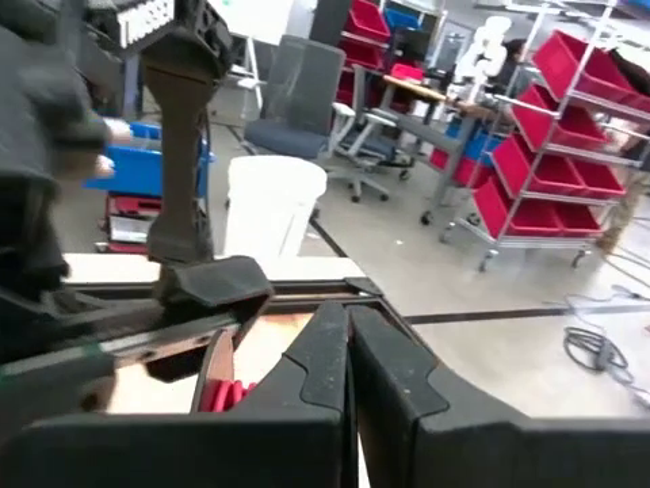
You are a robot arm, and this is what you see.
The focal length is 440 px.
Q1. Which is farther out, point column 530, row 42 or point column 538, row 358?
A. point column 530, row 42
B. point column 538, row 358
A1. A.

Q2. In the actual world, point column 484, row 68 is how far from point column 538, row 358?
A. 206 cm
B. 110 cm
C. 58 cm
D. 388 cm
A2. A.

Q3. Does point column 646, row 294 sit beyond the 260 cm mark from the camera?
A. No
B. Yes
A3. B.

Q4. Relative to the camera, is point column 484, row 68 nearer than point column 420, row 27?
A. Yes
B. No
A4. A.

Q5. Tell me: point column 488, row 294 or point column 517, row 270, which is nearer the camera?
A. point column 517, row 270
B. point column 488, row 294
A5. B.

